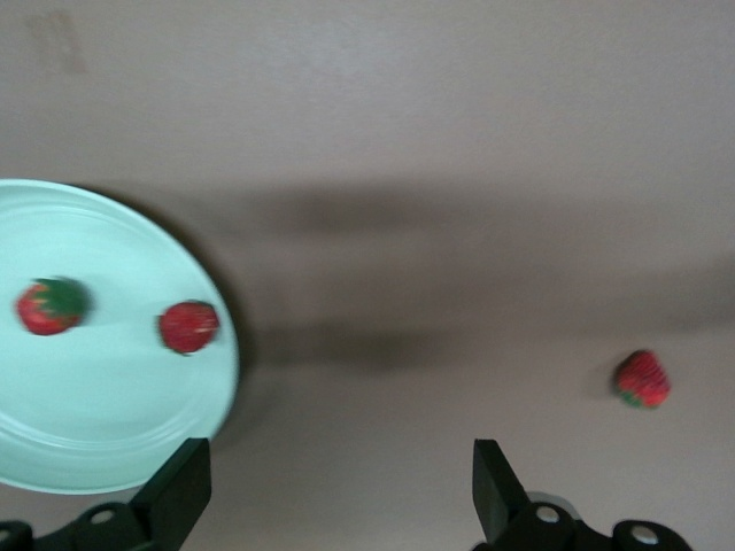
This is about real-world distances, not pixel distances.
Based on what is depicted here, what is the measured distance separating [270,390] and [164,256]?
0.112 metres

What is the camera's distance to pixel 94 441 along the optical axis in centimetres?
29.2

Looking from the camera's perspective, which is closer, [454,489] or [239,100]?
[239,100]

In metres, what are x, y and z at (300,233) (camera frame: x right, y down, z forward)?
(-0.043, -0.028, 0.271)

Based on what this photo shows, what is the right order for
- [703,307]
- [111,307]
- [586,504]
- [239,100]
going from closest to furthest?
[239,100] < [111,307] < [703,307] < [586,504]

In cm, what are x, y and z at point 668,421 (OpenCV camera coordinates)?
(22.8, 10.8, 33.7)

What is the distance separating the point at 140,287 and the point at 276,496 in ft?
0.597

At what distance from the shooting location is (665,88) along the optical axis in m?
0.261

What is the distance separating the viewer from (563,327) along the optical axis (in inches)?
11.99

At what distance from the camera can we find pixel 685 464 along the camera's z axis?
352 mm

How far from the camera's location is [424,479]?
33.5 cm

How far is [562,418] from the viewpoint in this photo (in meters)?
0.328

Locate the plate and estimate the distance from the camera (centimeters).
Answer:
(103, 392), 28.5 centimeters

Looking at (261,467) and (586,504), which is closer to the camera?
(261,467)

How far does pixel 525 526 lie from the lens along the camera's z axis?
0.329 feet

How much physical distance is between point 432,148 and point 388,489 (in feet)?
0.815

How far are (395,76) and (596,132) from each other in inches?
4.95

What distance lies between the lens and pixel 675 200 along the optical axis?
28.2 cm
